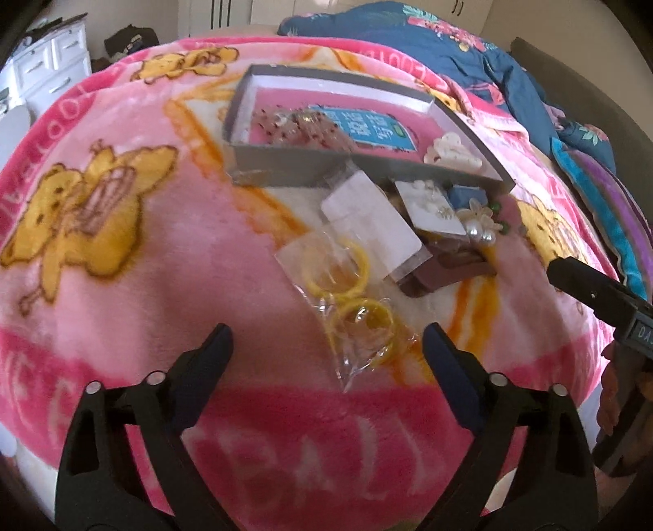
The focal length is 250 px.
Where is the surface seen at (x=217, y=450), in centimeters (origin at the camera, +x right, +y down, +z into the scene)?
(-4.7, 8.2, 7.8)

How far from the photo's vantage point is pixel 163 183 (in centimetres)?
16.7

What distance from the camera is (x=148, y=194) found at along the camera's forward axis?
0.16m

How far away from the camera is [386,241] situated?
0.14 m

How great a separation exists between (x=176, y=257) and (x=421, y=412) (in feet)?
0.54

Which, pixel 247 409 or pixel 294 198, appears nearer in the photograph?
pixel 247 409

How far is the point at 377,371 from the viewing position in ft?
0.40

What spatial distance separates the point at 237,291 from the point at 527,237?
0.31m

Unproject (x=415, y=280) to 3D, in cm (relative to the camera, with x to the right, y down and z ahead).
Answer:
(5.5, 1.2, 14.9)

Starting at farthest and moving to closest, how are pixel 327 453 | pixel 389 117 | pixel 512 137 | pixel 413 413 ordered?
pixel 512 137 → pixel 389 117 → pixel 413 413 → pixel 327 453

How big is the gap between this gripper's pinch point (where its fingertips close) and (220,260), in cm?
7.2

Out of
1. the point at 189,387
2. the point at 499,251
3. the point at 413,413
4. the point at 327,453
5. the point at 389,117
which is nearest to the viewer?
the point at 189,387

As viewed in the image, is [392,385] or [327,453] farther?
[392,385]

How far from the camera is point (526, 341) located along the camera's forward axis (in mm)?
147

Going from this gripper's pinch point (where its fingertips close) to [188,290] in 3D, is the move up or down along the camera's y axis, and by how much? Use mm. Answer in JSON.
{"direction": "up", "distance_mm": 18}

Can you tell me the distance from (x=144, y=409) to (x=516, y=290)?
9.98 inches

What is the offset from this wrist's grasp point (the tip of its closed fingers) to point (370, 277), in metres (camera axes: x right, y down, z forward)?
(0.025, -0.025, 0.006)

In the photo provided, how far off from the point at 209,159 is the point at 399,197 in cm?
16.7

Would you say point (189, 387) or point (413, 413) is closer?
point (189, 387)

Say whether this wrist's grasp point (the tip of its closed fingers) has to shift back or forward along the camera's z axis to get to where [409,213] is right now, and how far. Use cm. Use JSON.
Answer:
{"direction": "forward", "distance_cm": 2.7}

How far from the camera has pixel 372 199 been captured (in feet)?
0.50

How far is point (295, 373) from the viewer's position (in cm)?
11.1

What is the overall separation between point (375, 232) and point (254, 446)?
129 mm

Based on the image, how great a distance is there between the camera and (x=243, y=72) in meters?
0.32

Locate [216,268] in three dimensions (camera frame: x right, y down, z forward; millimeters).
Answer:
(-63, 5, 135)

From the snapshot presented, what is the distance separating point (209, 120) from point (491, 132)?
49.3 cm

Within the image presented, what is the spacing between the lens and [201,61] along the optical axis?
33.0 centimetres
